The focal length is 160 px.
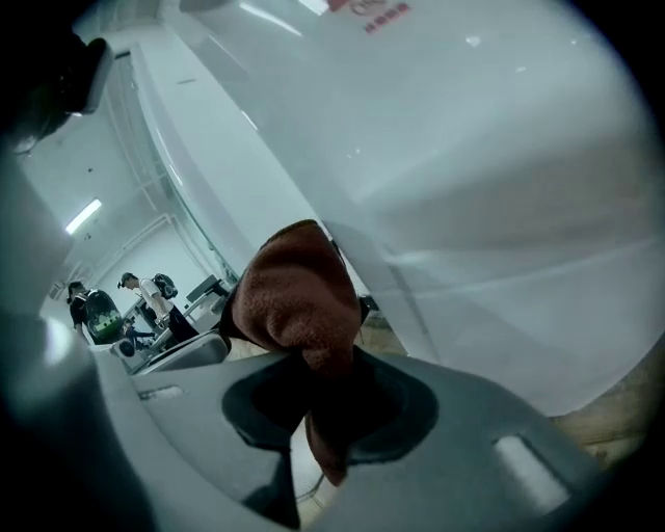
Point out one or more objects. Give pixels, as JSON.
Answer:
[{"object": "reddish-brown cloth", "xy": [295, 302]}]

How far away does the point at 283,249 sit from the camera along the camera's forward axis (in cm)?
9.6

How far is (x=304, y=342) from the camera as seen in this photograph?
77 millimetres

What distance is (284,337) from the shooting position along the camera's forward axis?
7.8 cm

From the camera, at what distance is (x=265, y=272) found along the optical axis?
92mm

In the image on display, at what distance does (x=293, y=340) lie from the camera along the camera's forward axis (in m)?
0.077

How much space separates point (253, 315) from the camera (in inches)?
3.20

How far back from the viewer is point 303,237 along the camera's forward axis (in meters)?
0.098

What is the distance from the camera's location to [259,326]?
8.2 cm
